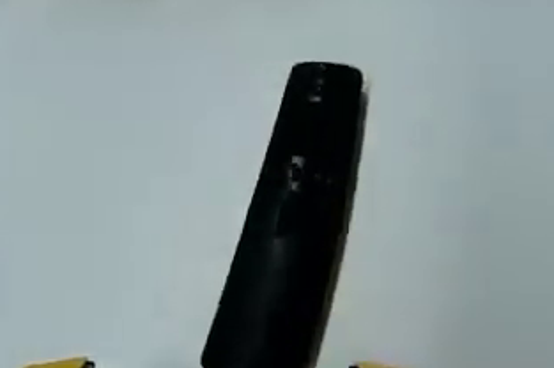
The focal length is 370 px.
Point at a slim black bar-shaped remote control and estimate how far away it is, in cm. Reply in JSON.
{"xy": [271, 312], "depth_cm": 12.9}
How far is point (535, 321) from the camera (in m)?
0.103
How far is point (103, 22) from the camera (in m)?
0.287
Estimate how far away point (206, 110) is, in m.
0.200
